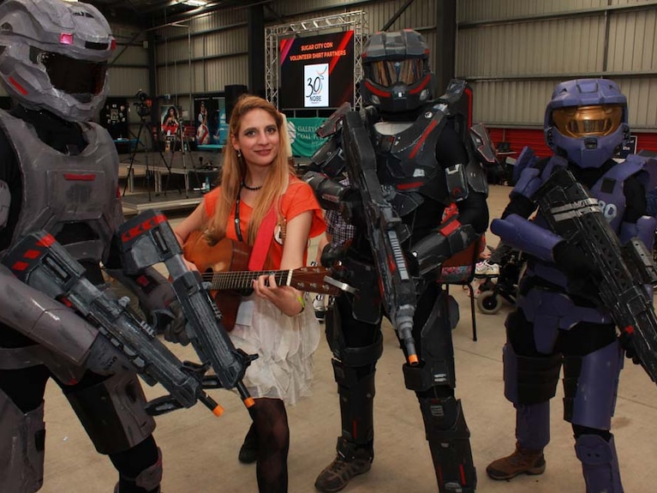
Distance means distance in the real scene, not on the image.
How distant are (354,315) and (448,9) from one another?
1263cm

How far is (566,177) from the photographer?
239cm

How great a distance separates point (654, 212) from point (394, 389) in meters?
1.97

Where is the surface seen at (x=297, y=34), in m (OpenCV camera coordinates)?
(-0.79, -5.43, 15.66)

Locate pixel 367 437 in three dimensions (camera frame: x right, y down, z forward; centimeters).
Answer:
(18, 90, 287)

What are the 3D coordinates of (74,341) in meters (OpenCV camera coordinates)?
(-0.66, 0.25, 1.58)

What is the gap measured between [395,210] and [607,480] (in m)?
1.31

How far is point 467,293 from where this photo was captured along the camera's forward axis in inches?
236

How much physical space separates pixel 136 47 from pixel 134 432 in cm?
2257

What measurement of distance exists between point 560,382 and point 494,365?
0.43m

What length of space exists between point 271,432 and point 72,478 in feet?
4.06

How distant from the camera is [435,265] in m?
2.33

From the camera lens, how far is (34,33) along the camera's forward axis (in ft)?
5.62

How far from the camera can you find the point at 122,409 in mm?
1923

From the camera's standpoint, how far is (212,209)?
100 inches

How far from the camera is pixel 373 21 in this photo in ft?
51.1

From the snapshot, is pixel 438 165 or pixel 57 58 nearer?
pixel 57 58

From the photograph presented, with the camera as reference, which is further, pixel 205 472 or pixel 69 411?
pixel 69 411

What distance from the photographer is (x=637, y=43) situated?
37.9ft

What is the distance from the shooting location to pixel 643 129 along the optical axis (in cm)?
1181

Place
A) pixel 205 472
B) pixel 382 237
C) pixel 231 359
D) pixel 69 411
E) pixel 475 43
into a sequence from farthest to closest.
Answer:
pixel 475 43 > pixel 69 411 > pixel 205 472 > pixel 382 237 > pixel 231 359

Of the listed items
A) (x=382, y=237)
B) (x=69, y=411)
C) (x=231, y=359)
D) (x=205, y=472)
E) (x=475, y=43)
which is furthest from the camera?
(x=475, y=43)

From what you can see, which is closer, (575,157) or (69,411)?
(575,157)
